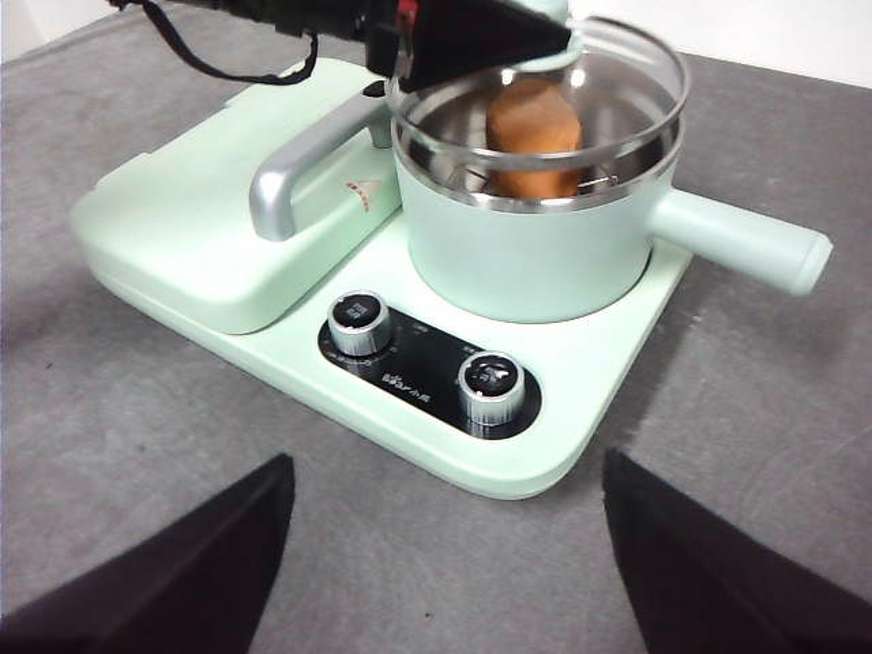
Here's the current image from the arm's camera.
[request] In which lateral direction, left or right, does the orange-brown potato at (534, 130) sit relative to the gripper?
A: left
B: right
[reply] B
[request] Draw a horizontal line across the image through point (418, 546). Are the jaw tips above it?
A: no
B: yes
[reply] B
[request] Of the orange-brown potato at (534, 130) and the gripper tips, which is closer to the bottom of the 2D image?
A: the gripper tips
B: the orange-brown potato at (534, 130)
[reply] A
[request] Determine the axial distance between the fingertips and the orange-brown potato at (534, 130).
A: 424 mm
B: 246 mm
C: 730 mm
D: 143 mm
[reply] B
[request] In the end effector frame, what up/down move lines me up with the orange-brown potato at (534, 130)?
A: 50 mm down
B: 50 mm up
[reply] B
